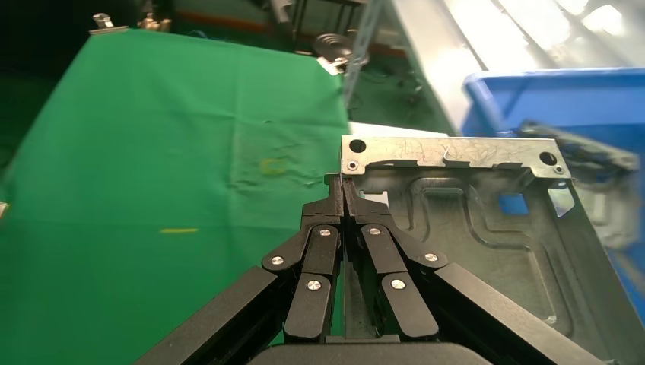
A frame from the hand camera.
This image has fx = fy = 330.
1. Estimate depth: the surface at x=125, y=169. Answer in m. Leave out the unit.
0.549
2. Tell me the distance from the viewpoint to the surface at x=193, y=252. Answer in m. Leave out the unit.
0.492
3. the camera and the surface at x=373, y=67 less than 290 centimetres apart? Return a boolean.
True
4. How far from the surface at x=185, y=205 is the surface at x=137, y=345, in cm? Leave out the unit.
21.1
